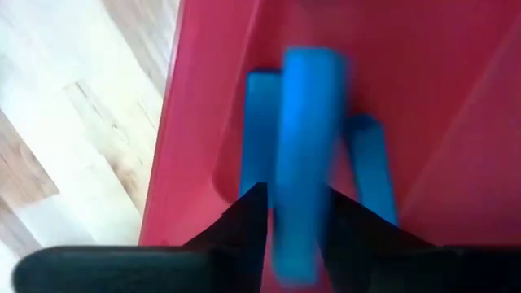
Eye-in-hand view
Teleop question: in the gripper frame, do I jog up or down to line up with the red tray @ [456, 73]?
Up.

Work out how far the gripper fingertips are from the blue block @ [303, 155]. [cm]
3 centimeters.

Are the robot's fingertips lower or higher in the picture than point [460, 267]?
Higher.

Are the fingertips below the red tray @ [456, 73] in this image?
Yes.

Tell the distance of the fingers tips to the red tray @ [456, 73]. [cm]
10 centimeters.

